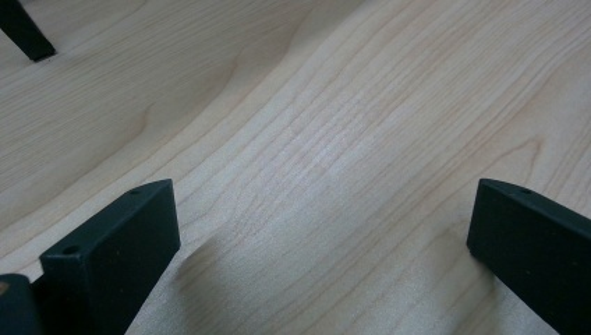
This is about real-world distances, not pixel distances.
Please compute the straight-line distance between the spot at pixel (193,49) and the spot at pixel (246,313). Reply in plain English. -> About 194 millimetres apart.
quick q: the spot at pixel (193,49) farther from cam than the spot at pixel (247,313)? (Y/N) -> Y
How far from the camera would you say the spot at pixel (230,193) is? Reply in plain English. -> Estimated at 173 millimetres.
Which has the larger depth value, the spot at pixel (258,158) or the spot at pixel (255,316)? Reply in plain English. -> My answer is the spot at pixel (258,158).
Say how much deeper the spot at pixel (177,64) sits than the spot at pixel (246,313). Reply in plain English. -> Depth difference is 86 millimetres.
